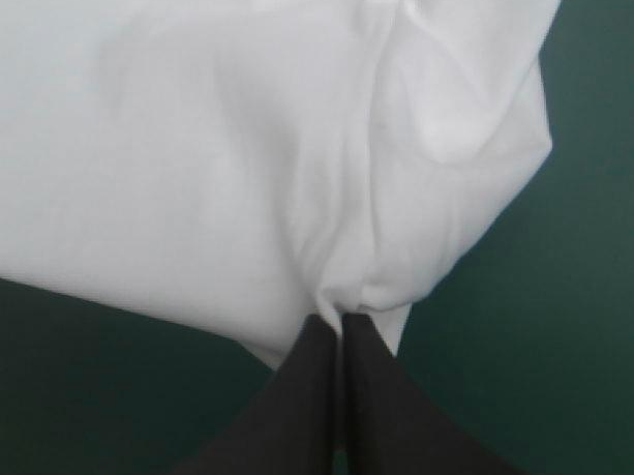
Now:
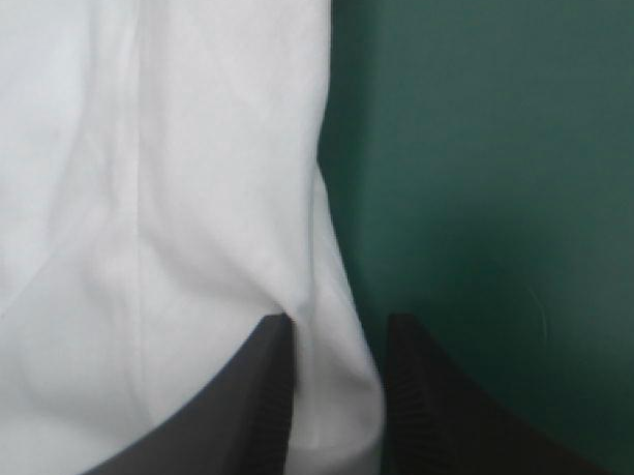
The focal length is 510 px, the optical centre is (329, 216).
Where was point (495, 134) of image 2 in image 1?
[631, 151]
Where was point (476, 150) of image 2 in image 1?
[614, 159]
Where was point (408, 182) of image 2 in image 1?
[559, 167]
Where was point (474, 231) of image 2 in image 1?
[593, 211]
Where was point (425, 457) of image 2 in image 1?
on the gripper
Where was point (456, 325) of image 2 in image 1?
[559, 266]
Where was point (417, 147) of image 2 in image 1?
[574, 145]
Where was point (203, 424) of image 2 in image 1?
on the gripper
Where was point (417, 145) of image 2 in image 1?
[575, 143]
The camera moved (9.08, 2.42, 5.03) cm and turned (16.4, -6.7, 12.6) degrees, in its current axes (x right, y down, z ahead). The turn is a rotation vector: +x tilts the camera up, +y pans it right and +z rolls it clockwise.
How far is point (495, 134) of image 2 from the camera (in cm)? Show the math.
Same point in image 1: (631, 151)
Lens distortion: small
With the camera's turn undone = (631, 151) rotated by (-16.4, 6.7, -12.6) degrees = (705, 222)
Disparity in x = 705 − 495 = 210 px
Pixels from centre = 705 − 329 = 376 px
Depth = (focal length × move right − pixels from centre × move ahead) / disparity = (510 × 9.08 − 376 × 5.03) / 210 = (4630.8 − 1891.28) / 210 = 2739.52 / 210 = 13.0 cm
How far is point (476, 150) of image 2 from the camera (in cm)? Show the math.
Same point in image 1: (614, 159)
Lens distortion: small
With the camera's turn undone = (614, 159) rotated by (-16.4, 6.7, -12.6) degrees = (690, 234)
Disparity in x = 690 − 476 = 214 px
Pixels from centre = 690 − 329 = 361 px
Depth = (focal length × move right − pixels from centre × move ahead) / disparity = (510 × 9.08 − 361 × 5.03) / 214 = (4630.8 − 1815.83) / 214 = 2814.97 / 214 = 13.2 cm
